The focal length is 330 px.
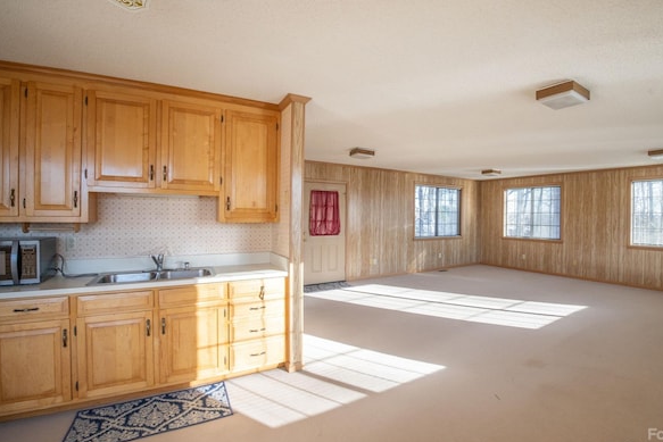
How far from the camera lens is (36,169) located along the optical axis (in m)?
2.50

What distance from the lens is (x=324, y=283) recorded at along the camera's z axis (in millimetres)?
6726

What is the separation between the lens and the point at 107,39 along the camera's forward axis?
209 cm

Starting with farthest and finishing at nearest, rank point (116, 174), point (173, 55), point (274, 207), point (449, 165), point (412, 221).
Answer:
point (412, 221) → point (449, 165) → point (274, 207) → point (116, 174) → point (173, 55)

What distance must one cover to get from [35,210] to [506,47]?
3.44 meters

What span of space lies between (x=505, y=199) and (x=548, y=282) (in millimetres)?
2774

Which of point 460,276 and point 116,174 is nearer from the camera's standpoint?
point 116,174

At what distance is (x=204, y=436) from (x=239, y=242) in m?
1.75

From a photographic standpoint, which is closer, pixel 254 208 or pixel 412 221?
pixel 254 208

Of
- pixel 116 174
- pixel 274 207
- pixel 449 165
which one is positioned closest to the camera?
pixel 116 174

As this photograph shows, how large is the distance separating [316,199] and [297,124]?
3702mm

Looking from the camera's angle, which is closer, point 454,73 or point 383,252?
point 454,73

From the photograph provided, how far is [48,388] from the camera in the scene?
7.51ft

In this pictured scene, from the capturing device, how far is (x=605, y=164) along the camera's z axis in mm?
6209

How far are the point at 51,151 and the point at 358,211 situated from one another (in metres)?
5.36

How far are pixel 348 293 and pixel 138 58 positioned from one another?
4598 millimetres

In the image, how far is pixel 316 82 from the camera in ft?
8.79

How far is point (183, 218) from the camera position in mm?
3195

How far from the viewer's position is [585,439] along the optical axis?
2029 mm

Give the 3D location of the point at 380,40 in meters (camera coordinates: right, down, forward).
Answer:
(0.30, -1.10, 2.01)

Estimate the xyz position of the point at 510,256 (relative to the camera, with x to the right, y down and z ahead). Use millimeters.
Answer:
(4788, 946, 8698)

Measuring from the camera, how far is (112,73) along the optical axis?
2.57 metres

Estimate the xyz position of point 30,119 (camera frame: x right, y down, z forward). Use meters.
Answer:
(-2.17, -0.73, 2.48)
